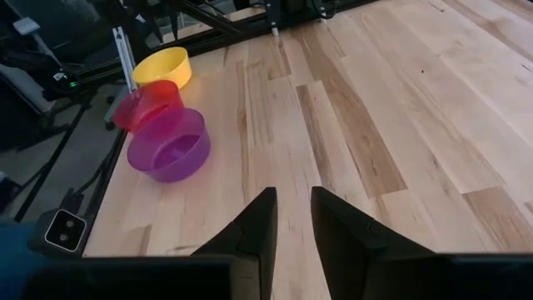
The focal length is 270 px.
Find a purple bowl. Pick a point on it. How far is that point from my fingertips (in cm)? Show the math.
Where the fingertips would meet: at (297, 197), depth ~ 10.9 cm
Purple bowl: at (169, 148), depth ~ 43.6 cm
Ahead = object depth - fingertip depth = 43.6 - 10.9 = 32.7 cm
Right of the fingertips ~ -17.5 cm
Down from the fingertips ~ -2.3 cm
Distance = sqrt(ahead**2 + right**2 + down**2) = sqrt(32.7**2 + (-17.5)**2 + (-2.3)**2) = 37.2 cm
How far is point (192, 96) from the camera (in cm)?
53.0
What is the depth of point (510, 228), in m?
0.244
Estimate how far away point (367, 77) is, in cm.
43.1
